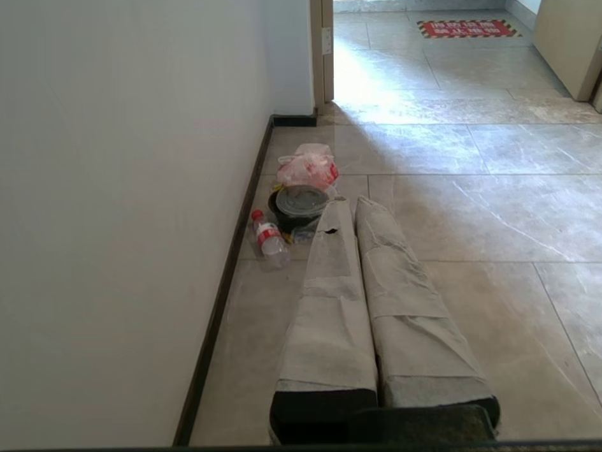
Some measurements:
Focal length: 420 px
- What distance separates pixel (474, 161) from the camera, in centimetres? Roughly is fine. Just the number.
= 141
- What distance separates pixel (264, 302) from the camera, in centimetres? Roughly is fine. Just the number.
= 99
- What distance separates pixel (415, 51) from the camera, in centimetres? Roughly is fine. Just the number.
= 233
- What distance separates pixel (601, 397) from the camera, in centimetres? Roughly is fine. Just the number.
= 75
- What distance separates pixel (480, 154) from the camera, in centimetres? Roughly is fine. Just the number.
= 144
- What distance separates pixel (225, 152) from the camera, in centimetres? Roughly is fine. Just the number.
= 104
